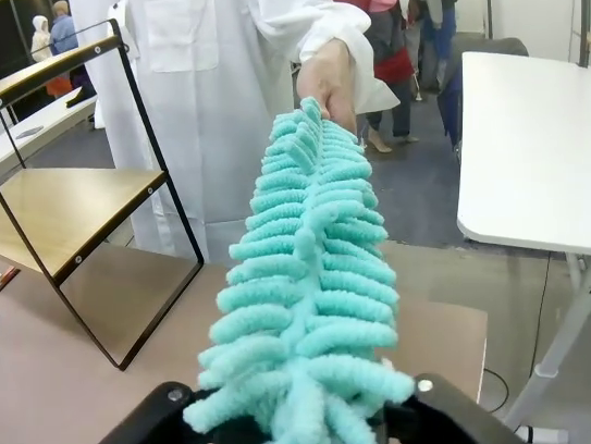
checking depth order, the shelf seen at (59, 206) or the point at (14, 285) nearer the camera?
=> the shelf seen at (59, 206)
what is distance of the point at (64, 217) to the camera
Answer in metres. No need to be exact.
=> approximately 0.43 m
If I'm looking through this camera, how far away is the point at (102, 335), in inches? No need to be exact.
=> approximately 19 in
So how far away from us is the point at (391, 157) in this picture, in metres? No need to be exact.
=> approximately 2.42 m
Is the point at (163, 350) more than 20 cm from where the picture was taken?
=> yep
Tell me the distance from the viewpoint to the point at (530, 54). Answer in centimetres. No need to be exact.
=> approximately 271 cm
